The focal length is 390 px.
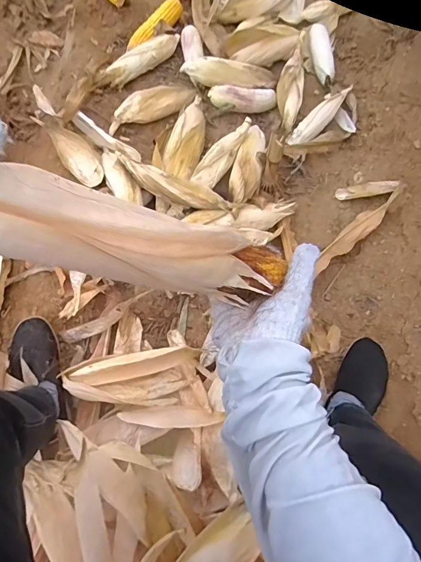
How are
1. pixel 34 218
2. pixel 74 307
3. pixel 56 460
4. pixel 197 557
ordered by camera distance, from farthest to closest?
pixel 74 307
pixel 56 460
pixel 197 557
pixel 34 218

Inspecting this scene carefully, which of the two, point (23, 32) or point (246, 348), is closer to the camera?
point (246, 348)

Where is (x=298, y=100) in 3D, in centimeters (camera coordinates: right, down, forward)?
(21.8, -45.0, 97.1)

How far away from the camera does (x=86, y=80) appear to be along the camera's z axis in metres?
0.940

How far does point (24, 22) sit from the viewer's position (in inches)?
43.17

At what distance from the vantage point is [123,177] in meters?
0.873

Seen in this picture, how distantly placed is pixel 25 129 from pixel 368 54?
938 mm

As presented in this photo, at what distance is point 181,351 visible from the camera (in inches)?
30.38

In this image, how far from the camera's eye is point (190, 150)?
92.4cm

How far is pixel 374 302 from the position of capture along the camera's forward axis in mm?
851

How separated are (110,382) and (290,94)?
798mm

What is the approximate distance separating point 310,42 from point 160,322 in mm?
860

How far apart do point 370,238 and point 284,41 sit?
0.580m

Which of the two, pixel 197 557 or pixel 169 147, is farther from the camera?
pixel 169 147

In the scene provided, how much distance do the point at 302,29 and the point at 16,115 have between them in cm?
79.9

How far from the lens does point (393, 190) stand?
871 mm

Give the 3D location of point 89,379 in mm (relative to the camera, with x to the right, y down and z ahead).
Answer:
(-238, 194, 768)

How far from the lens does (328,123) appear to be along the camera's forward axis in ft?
3.247

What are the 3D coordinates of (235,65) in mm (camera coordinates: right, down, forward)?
(63, -540, 976)

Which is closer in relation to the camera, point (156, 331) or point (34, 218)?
point (34, 218)

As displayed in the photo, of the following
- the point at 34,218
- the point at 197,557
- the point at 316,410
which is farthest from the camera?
the point at 197,557

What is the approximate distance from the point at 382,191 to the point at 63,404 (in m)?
0.821

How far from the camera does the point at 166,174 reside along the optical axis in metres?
0.862
